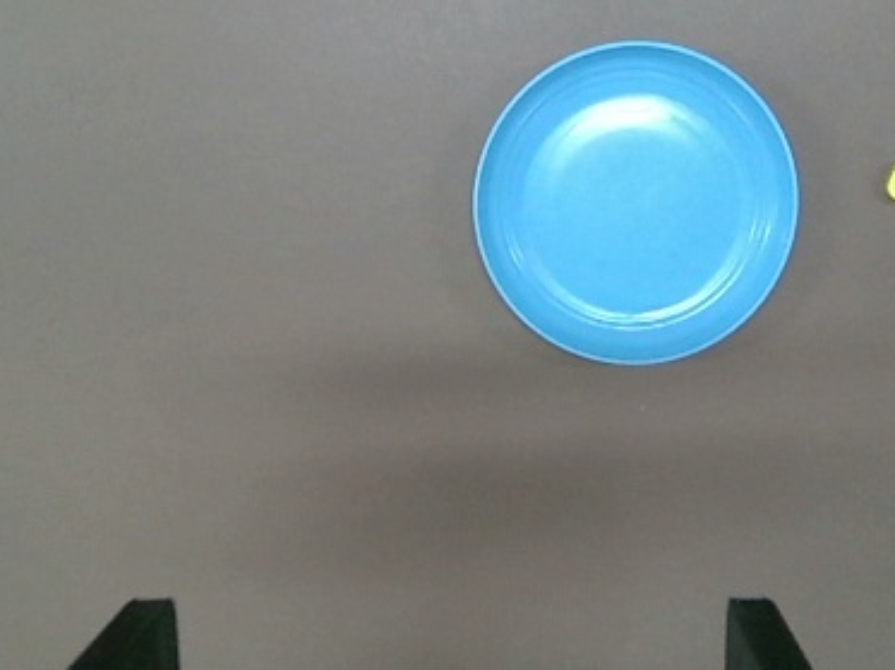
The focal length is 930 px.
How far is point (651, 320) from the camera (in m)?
0.588
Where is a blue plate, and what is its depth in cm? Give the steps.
Location: (637, 183)
Endpoints: (521, 318), (750, 88)
Span in the image = sqrt((750 - 521)^2 + (318 - 88)^2) = 325 px
Real span: about 19.6 cm
Distance = focal length * real span / span in the image = 930 * 19.6 / 325 = 56.1 cm
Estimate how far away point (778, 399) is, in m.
0.605
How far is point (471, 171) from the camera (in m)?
0.591
